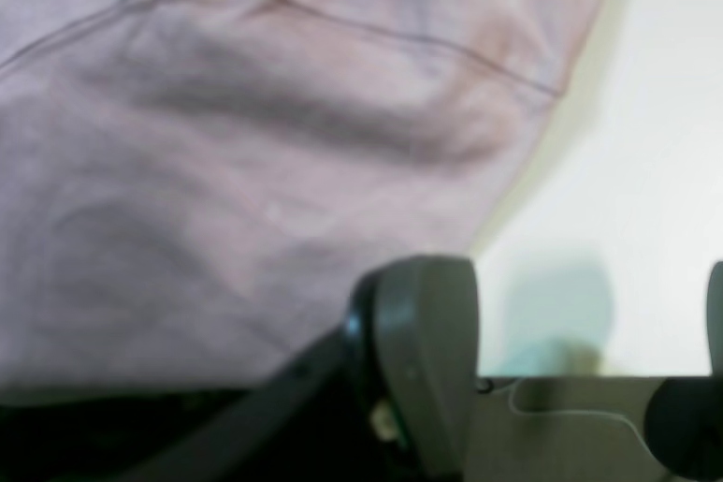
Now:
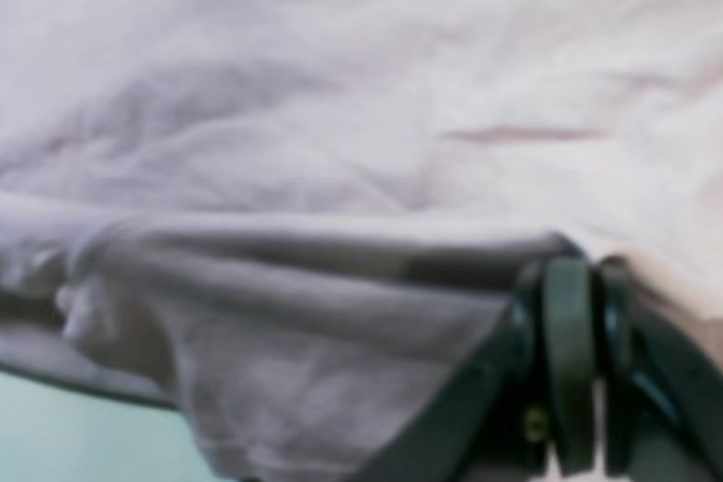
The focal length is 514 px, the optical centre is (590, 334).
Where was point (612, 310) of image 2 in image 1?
on the gripper
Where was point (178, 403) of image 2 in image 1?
out of view
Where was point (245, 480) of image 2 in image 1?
out of view
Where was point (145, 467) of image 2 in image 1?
out of view
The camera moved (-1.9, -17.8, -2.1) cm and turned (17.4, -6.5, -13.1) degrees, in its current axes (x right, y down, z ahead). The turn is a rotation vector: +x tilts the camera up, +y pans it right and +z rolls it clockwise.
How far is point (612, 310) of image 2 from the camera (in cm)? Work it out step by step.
Match in image 1: it moves with the camera, so can't triangulate
Depth: about 9.8 cm
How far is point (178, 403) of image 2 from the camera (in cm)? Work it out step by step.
Match in image 1: out of view, so can't triangulate
Depth: about 17.7 cm
